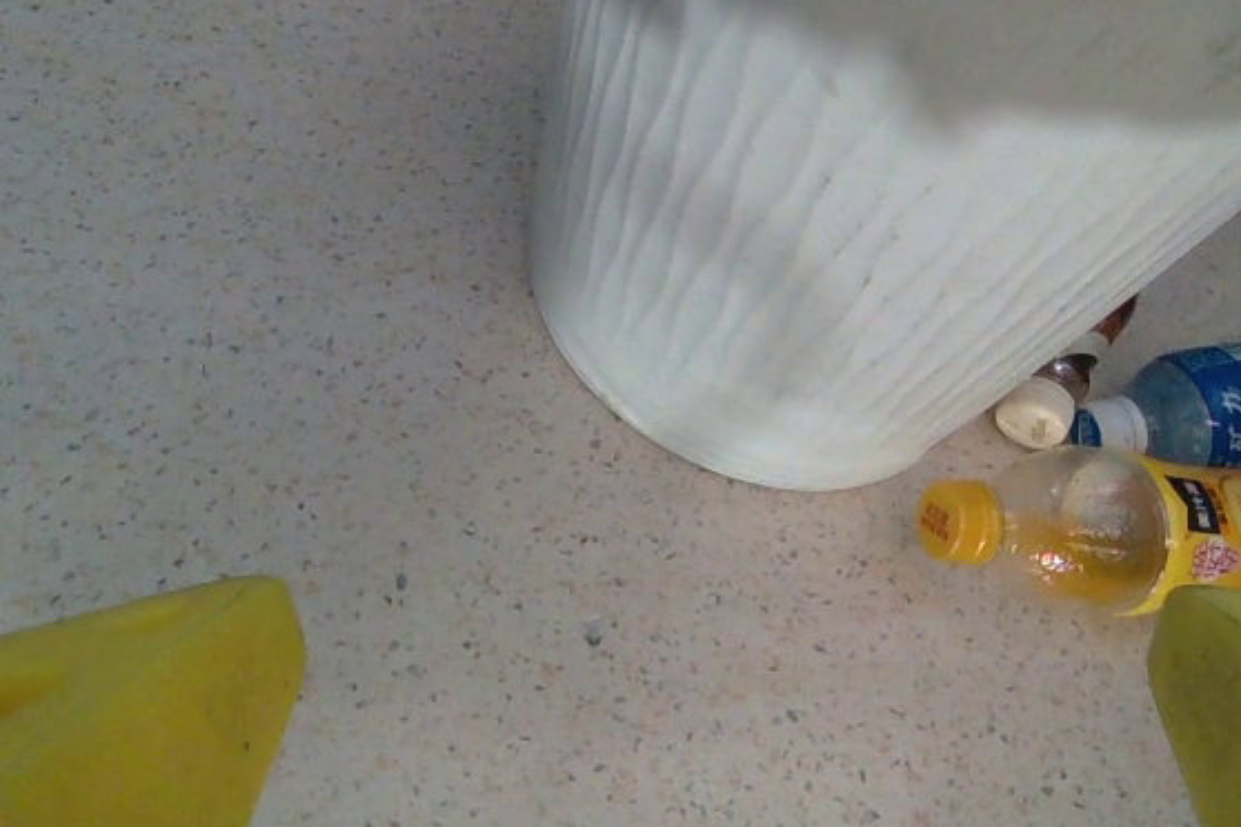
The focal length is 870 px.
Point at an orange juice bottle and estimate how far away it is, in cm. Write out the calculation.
Pixel: (1104, 527)
Endpoints: (1154, 609), (1169, 463)
Apparent size = sqrt((1169 - 1154)^2 + (609 - 463)^2) = 147 px
Physical size: about 5.5 cm
Distance from the camera = focal length * physical size / apparent size = 870 * 5.5 / 147 = 32.6 cm
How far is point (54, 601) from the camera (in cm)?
24.2
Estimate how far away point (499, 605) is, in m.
0.28
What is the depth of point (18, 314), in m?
0.29
